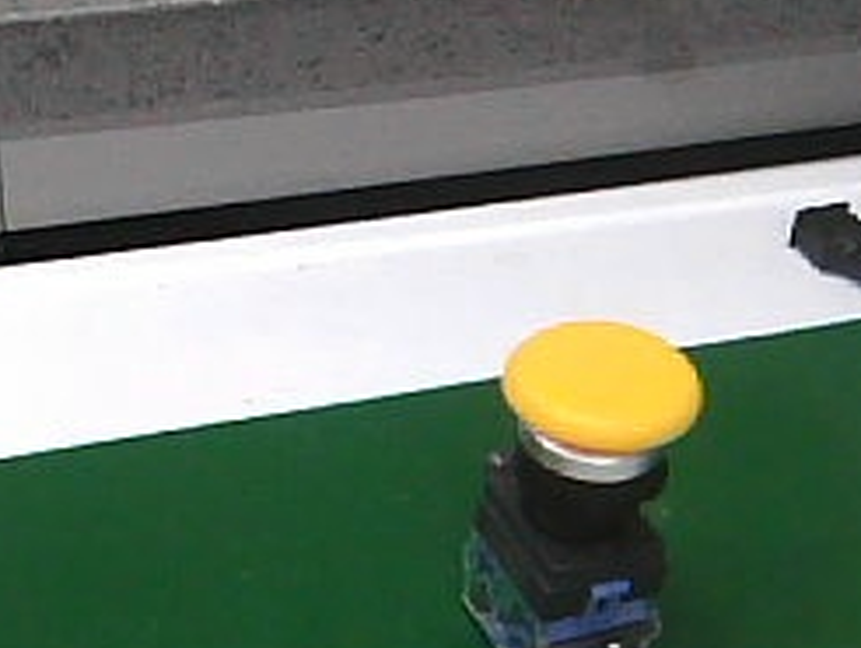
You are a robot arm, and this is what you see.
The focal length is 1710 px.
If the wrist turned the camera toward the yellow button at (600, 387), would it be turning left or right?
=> Right.
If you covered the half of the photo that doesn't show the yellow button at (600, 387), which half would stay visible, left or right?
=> Right.
